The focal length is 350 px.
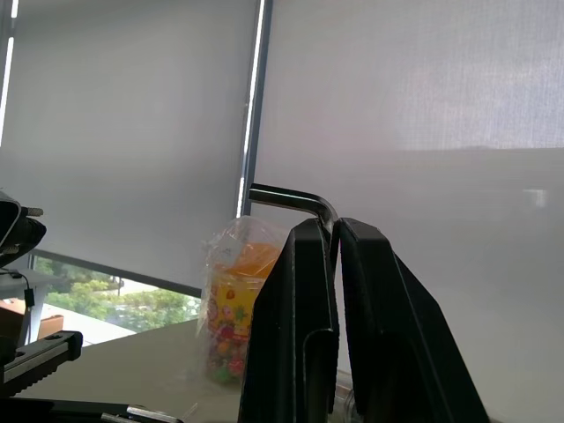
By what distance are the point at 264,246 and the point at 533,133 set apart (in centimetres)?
45.2

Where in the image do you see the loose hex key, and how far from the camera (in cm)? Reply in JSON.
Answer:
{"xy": [291, 197], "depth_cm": 10.2}

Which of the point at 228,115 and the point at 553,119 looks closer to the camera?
the point at 553,119

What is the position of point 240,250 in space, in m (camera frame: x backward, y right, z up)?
(-0.512, -0.054, -0.057)

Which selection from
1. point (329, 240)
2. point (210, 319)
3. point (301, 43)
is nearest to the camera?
point (329, 240)

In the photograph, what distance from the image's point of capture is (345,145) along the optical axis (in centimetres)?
68.4

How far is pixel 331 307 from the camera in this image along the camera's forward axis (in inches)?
2.52

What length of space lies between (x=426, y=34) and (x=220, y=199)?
1.731 ft

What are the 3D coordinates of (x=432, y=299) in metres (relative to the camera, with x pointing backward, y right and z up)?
(-0.067, 0.030, -0.017)

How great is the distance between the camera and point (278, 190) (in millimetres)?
103

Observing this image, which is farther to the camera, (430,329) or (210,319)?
(210,319)

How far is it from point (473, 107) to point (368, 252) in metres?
0.611

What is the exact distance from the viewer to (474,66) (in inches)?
22.38

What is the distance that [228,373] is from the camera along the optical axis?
19.97 inches

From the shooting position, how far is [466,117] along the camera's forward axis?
0.576m

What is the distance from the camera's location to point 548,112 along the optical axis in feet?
1.713

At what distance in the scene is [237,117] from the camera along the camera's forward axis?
0.795 metres

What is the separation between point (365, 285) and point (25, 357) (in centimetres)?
19.4
